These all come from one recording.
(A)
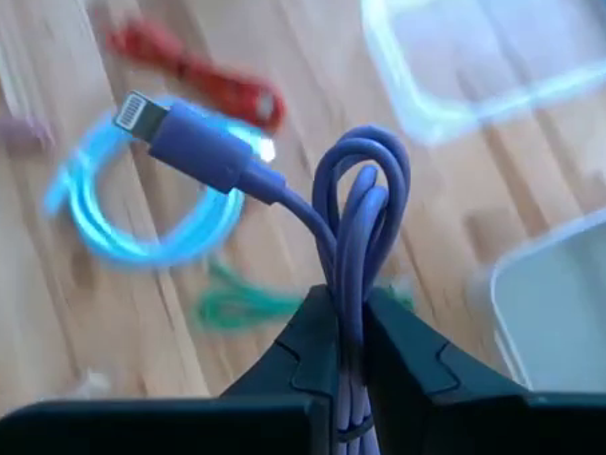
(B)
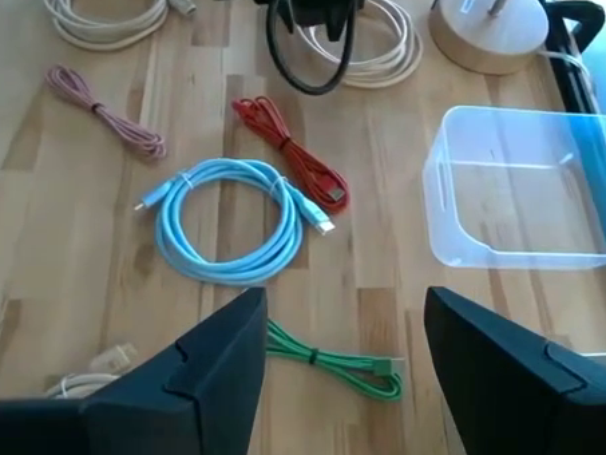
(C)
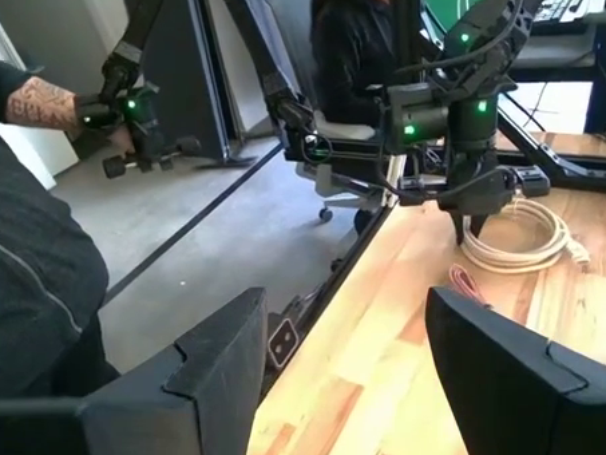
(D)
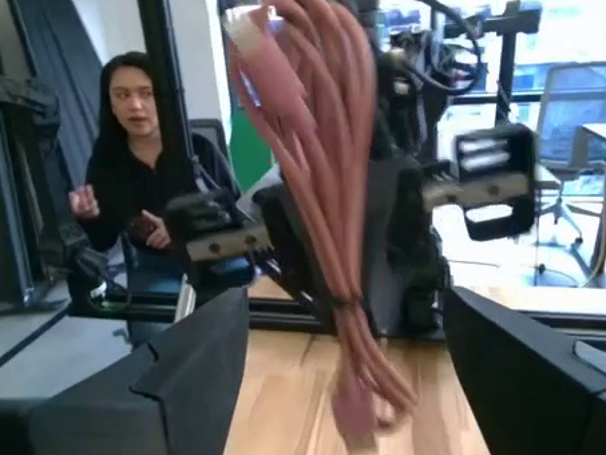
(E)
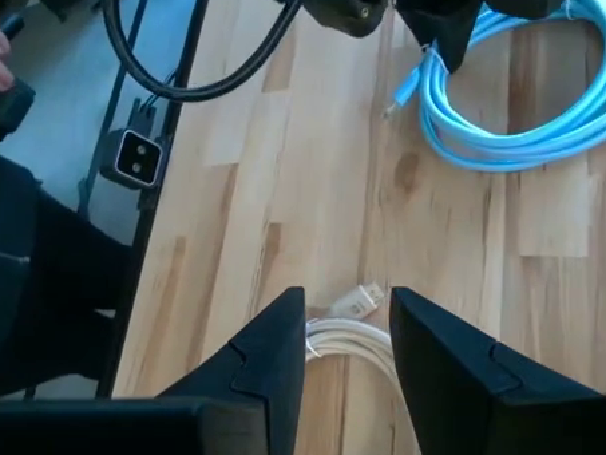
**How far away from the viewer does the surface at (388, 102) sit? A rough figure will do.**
Maybe 33 cm.

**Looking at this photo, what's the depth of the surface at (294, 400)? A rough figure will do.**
9 cm.

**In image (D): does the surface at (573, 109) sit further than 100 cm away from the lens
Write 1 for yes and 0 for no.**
1

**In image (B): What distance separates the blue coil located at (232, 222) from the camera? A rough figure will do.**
The depth is 43 cm.

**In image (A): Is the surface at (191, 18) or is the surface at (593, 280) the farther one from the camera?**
The surface at (191, 18) is further.

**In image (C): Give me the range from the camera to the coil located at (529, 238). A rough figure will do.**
It's about 58 cm away.

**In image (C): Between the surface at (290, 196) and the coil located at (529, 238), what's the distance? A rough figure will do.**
About 198 cm.

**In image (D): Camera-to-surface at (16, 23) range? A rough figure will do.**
It's roughly 232 cm from the lens.

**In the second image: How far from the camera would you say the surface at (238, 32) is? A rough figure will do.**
The depth is 52 cm.

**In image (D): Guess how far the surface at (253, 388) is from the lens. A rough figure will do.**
Estimated at 62 cm.

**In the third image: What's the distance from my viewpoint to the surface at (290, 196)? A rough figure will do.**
About 251 cm from the camera.

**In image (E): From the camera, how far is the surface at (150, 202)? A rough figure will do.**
Its depth is about 44 cm.

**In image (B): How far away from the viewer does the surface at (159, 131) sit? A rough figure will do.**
Roughly 46 cm.

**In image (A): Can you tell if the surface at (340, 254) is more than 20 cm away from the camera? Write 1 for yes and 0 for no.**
0

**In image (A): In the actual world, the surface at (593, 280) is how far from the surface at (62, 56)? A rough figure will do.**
Roughly 46 cm in a straight line.

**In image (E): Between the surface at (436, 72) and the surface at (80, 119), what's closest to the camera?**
The surface at (436, 72).

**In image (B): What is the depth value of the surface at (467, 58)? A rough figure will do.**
The depth is 52 cm.

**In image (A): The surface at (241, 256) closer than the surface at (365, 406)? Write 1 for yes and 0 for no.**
0

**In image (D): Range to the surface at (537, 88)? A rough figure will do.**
328 cm or so.

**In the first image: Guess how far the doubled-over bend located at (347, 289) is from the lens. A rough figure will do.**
The doubled-over bend located at (347, 289) sits about 9 cm away.

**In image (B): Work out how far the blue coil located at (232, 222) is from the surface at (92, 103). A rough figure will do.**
My estimate is 20 cm.

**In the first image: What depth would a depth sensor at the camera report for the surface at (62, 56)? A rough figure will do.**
The depth is 37 cm.

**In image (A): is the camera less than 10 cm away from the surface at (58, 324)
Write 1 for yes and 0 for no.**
0

